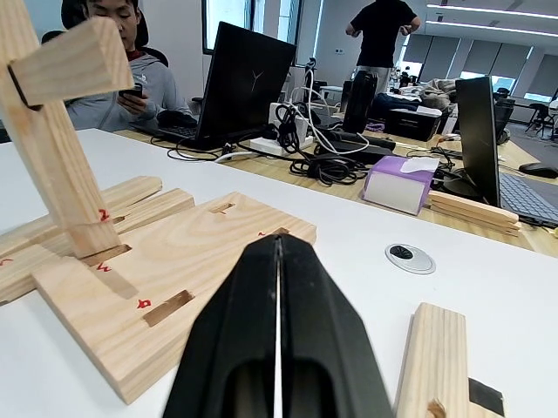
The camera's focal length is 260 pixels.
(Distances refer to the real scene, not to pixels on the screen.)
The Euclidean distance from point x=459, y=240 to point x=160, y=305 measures 391 millimetres.
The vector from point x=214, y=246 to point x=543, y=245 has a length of 502 millimetres.
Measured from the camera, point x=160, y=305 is 196 millimetres away.
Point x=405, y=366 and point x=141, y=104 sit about 921 millimetres from each other.
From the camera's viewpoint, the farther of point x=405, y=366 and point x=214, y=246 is point x=214, y=246.
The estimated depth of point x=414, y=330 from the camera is 214 millimetres.
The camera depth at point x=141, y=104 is 802 millimetres.
